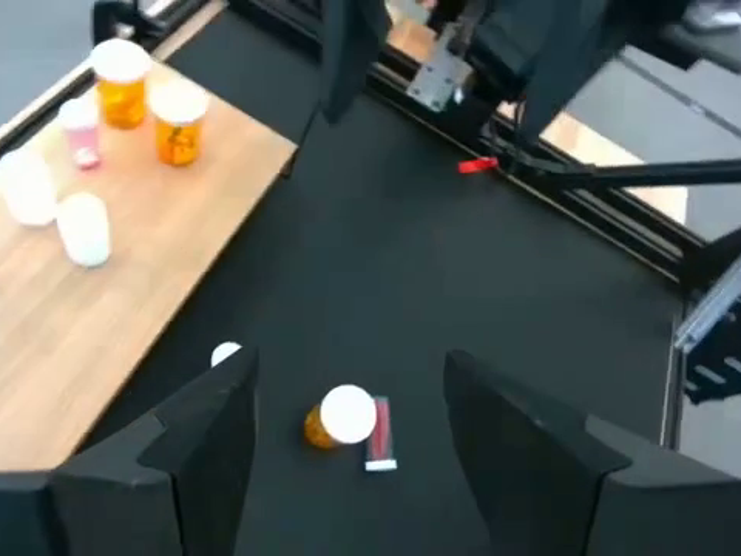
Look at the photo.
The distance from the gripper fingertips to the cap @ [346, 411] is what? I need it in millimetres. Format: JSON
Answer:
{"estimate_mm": 287}
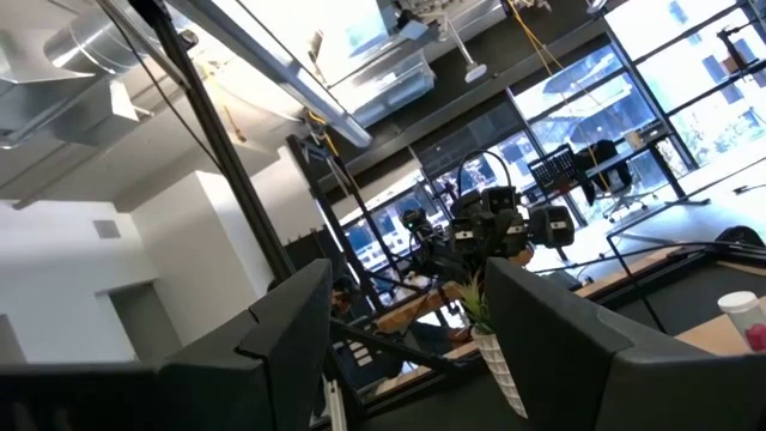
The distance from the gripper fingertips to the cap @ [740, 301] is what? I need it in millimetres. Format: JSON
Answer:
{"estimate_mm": 406}
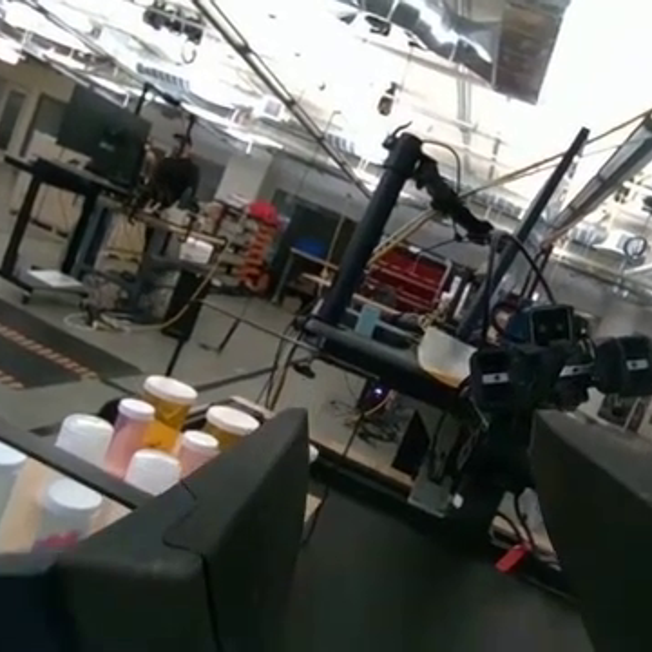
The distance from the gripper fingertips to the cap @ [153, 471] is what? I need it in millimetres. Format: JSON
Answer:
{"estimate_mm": 338}
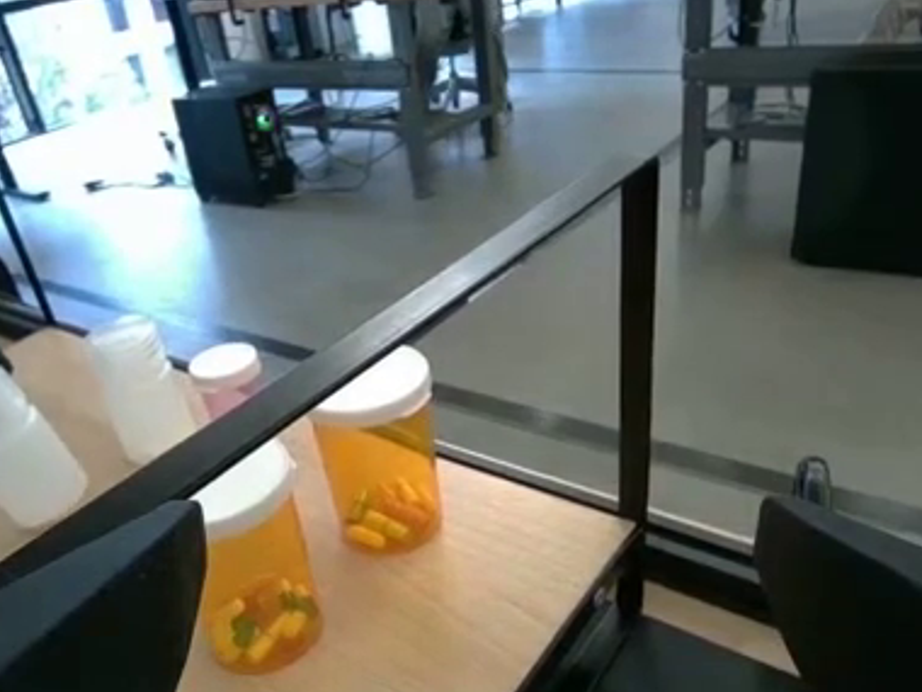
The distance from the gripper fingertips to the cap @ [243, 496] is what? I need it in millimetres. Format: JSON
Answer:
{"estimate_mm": 130}
